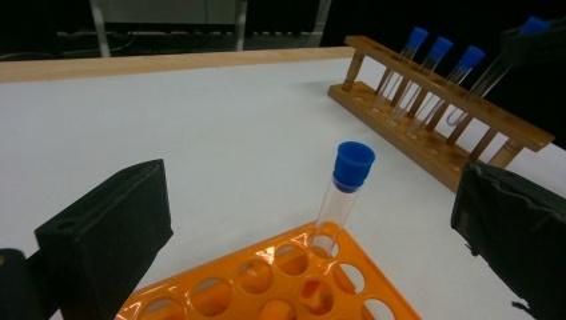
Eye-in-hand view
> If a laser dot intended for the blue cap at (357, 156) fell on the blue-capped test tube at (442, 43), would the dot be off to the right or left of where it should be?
right
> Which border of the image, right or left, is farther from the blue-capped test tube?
left
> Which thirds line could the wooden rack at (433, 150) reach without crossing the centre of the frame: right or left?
right
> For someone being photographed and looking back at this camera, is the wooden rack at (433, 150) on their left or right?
left
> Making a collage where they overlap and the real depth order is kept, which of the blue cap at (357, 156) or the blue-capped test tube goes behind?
the blue-capped test tube
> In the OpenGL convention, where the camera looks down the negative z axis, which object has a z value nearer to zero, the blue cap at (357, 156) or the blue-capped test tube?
the blue cap
